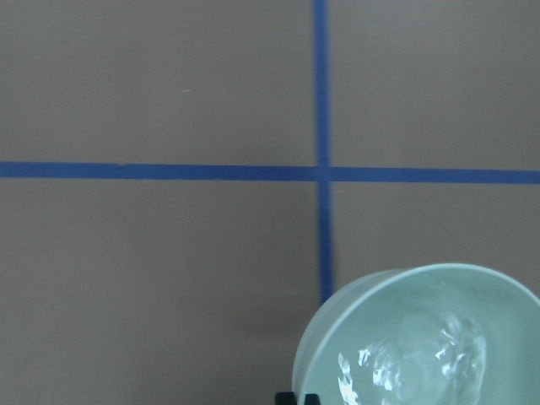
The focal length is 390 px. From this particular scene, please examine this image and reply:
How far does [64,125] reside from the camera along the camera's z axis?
0.252 m

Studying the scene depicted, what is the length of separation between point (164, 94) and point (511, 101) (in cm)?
24.9

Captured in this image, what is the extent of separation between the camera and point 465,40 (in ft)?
0.925

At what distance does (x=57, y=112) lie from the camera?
251 mm

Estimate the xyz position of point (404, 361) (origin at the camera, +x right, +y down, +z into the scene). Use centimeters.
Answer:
(7.3, 8.5, 21.2)

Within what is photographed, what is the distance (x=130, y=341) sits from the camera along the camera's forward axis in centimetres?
26.1

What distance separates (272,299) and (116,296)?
10.5 cm

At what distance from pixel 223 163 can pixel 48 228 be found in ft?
0.394

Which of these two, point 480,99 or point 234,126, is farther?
point 480,99

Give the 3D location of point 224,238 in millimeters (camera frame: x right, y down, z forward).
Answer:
(-31, 23, 266)

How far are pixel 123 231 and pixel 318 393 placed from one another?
15.6cm

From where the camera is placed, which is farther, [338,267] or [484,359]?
[338,267]

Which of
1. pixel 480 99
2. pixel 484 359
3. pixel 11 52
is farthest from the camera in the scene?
pixel 480 99

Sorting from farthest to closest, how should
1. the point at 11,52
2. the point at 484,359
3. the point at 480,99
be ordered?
the point at 480,99 > the point at 11,52 > the point at 484,359

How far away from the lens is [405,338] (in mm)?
212

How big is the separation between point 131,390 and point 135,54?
22.3 centimetres

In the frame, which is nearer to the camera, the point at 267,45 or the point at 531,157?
the point at 267,45

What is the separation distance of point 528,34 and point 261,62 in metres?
0.201

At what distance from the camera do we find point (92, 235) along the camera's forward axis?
0.840ft

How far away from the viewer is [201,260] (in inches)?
10.43

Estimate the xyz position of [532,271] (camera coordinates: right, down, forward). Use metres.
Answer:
(0.198, 0.051, 0.294)

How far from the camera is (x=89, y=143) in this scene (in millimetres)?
254

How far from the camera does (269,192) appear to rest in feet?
0.882
